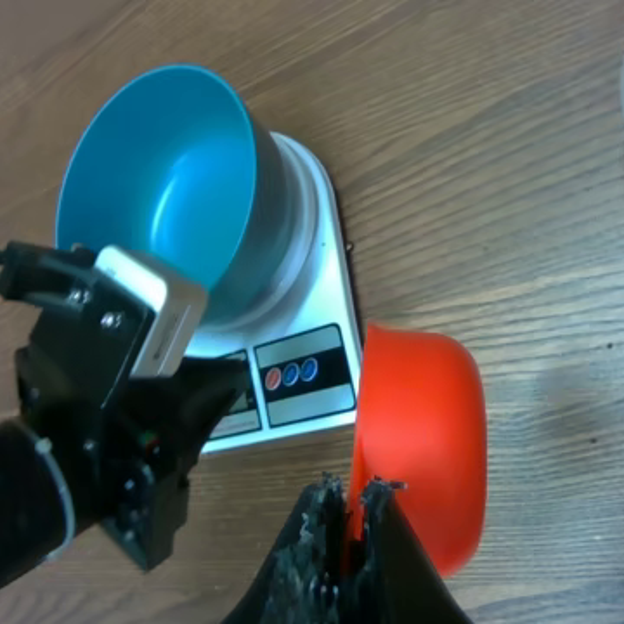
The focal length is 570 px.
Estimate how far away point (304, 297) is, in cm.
36.9
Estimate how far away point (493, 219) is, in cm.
34.3
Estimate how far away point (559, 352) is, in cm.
31.3
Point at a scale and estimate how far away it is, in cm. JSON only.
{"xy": [295, 337], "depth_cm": 36.9}
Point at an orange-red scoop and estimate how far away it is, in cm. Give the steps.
Location: (420, 449)
Opposite edges: (354, 446), (485, 458)
Span in pixels = sqrt((485 - 354)^2 + (458 - 446)^2) = 132 px
True span ≈ 2.9 cm
Depth = focal length * true span / span in pixels = 570 * 2.9 / 132 = 12.5 cm
